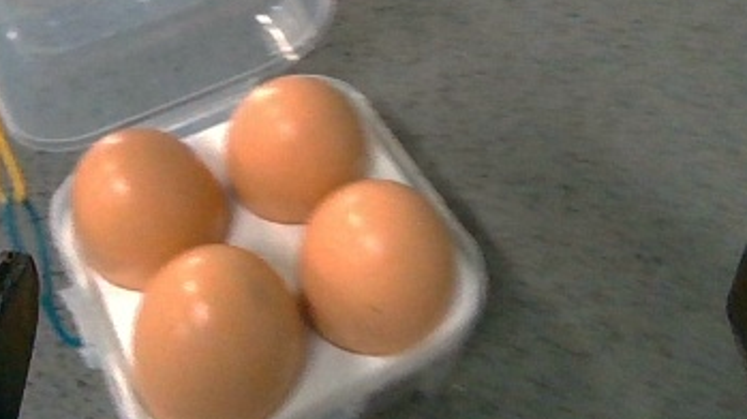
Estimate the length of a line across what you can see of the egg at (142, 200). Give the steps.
Real size ≈ 3.9 cm
Edges: (77, 241), (203, 163)
Size in the image = √((203 - 77)² + (241 - 163)²) = 148 px
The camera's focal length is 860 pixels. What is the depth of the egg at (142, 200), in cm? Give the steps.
Depth = focal length · real size / size in the image = 860 · 3.9 / 148 = 22.7 cm
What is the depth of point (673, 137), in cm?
29.9
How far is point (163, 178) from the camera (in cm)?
22.6
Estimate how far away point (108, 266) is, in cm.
22.5
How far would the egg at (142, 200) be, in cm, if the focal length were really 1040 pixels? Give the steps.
Depth = focal length · real size / size in the image = 1040 · 3.9 / 148 = 27.4 cm
